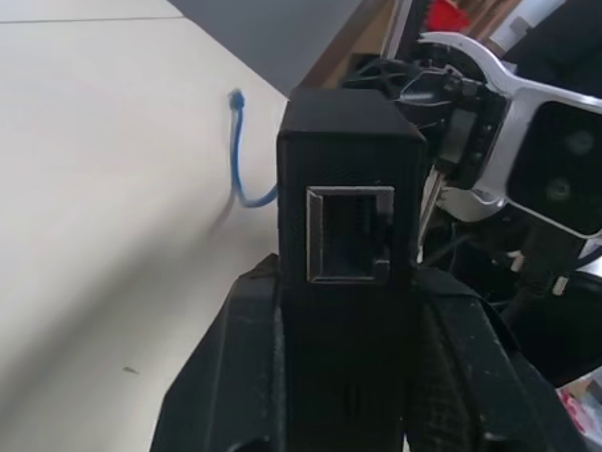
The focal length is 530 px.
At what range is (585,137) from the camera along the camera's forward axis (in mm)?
167

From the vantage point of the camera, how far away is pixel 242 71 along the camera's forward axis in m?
0.634

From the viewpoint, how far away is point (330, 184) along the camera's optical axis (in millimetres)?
79

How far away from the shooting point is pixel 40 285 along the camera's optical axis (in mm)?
224

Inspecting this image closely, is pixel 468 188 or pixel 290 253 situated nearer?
pixel 290 253

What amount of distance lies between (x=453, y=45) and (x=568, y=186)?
0.254 feet

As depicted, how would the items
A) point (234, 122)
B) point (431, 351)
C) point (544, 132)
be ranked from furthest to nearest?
point (234, 122), point (544, 132), point (431, 351)

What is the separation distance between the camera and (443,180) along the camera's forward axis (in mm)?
207

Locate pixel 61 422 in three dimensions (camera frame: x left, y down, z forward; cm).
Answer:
(8.7, 7.1, 18.8)

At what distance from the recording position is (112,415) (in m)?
0.202

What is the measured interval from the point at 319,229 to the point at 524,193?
0.127 meters

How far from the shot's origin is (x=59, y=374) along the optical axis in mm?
200

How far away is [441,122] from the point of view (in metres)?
0.190

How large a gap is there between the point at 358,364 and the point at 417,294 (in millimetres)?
15

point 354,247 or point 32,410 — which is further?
point 32,410

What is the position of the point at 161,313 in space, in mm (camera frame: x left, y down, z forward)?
(68, 43, 258)

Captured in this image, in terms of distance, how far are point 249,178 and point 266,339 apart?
1.172ft

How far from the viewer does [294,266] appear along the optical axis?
81mm

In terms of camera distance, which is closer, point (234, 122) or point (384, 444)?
point (384, 444)

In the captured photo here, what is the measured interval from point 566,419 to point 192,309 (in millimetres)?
231

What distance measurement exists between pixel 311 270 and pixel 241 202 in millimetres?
310

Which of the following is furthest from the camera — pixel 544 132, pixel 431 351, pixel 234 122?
pixel 234 122

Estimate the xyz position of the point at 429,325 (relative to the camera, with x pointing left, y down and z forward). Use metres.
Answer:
(-0.019, 0.015, 0.077)
